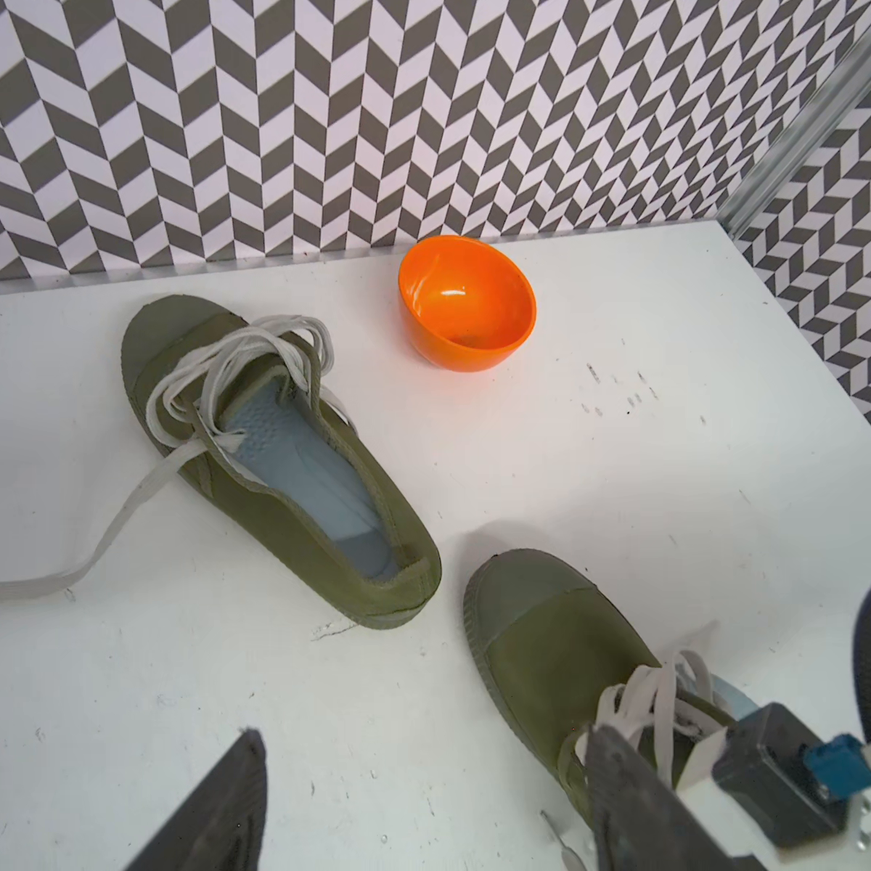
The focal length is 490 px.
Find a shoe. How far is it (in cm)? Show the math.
Position in the image: (572, 669)
Opposite edges: (510, 727), (633, 628)
Span in the image = √((633 − 510)² + (727 − 628)²) = 158 px
Physical span ≈ 9.2 cm
Distance from the camera = focal length × physical span ÷ span in the image = 490 × 9.2 ÷ 158 = 28.5 cm
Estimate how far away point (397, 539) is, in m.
0.275
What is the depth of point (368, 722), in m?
0.288
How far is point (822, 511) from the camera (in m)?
0.447
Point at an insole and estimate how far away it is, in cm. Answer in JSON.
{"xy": [286, 455], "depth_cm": 29.0}
